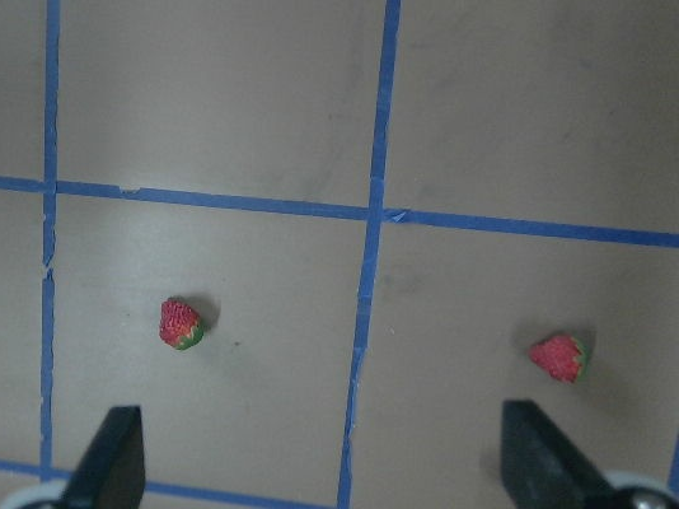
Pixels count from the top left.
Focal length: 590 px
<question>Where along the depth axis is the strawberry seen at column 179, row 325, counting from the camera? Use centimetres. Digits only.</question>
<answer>42</answer>
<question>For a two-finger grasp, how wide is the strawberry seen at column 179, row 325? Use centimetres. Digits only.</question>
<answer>3</answer>
